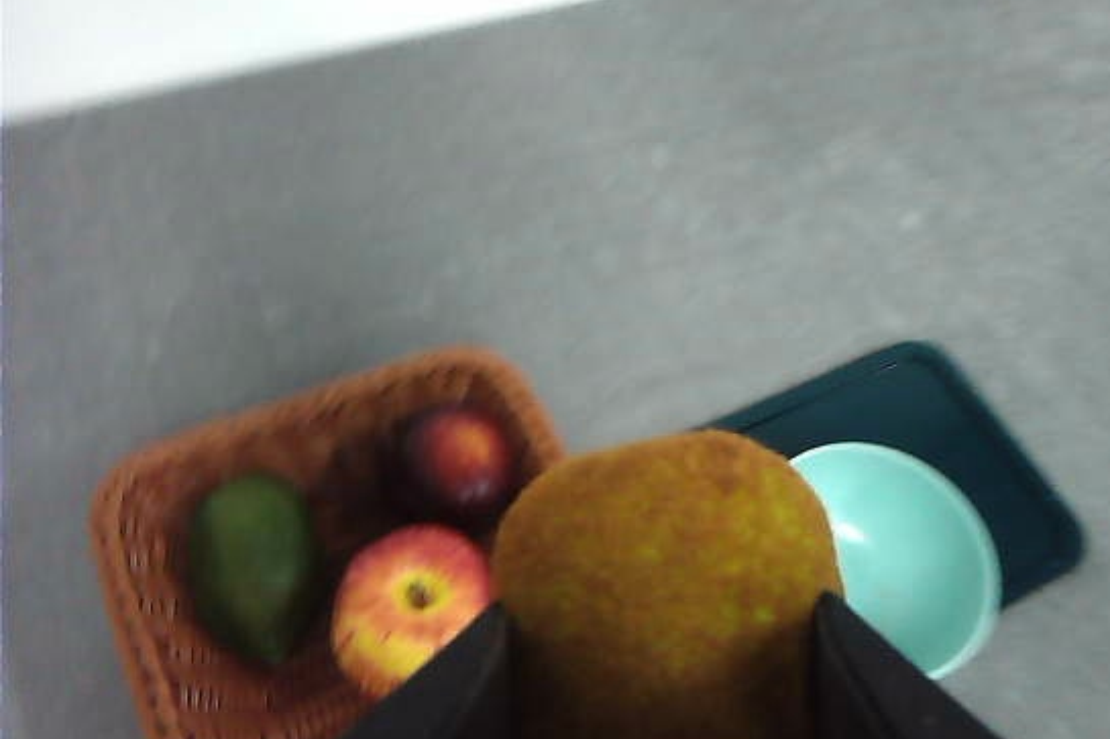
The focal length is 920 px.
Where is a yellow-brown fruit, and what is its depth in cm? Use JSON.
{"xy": [667, 628], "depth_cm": 10.9}
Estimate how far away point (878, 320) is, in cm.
59.3
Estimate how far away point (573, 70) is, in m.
0.665
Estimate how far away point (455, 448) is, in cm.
42.0
